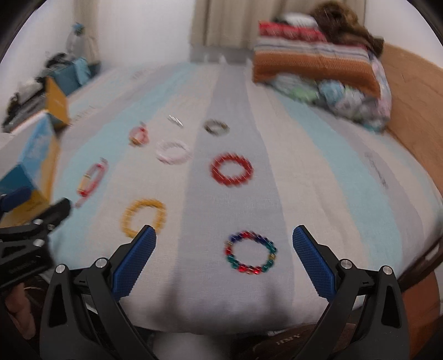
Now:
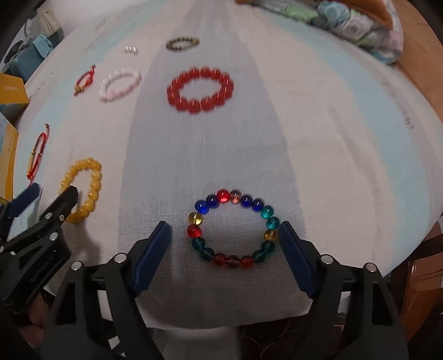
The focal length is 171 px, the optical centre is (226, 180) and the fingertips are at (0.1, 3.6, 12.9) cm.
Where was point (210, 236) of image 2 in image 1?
[237, 255]
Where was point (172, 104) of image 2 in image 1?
[214, 177]
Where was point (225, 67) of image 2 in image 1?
[247, 155]
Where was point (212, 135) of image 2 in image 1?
[240, 200]
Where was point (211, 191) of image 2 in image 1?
[238, 230]
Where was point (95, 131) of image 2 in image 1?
[158, 182]
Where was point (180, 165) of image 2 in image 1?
[220, 214]
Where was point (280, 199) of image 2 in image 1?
[278, 240]
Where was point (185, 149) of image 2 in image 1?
[223, 206]
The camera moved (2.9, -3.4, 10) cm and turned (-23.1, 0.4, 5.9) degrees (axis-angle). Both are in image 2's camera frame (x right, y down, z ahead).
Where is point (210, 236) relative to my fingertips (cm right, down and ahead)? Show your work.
Match in image 1: (237, 255)
Lens distortion: too large to triangulate
Depth ≈ 11.9 cm
Right of the camera ≈ -1.2 cm
Down from the camera ≈ 4.1 cm
From the fingertips = (right, down, depth) - fingertips = (-1.2, 4.1, 11.9) - (0.1, 3.6, 12.9) = (-1.3, 0.5, -1.0) cm
If I closed now, would that point be between the fingertips? yes
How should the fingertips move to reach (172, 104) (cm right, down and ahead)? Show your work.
Match in image 1: (214, 177)
Lens distortion: too large to triangulate
Depth ≈ 16.0 cm
Right of the camera ≈ -5.6 cm
Down from the camera ≈ -8.0 cm
From the fingertips = (right, down, depth) - fingertips = (-5.6, -8.0, 16.0) - (0.1, 3.6, 12.9) = (-5.7, -11.6, 3.1) cm
If I closed now, would that point be between the fingertips? no
